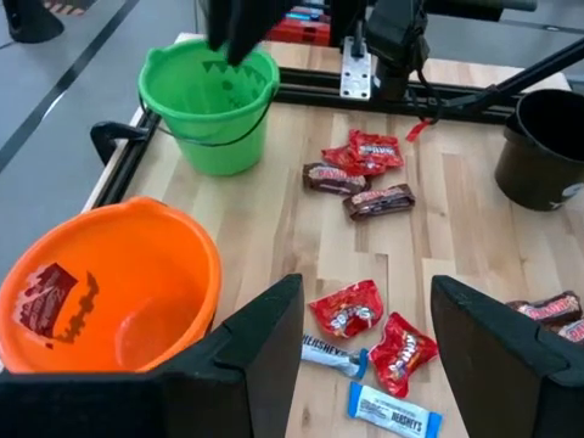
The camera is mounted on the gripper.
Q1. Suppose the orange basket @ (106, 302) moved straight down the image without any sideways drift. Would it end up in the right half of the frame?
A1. no

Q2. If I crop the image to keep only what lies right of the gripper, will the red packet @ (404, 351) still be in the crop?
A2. yes

